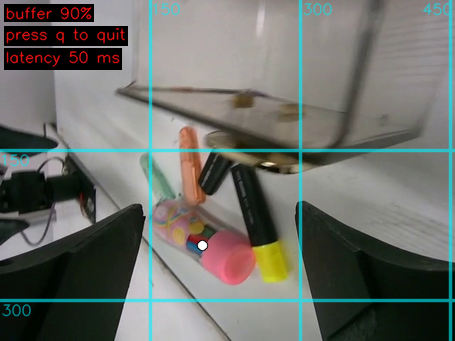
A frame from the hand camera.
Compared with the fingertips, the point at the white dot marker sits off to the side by 19 millimeters to the left.
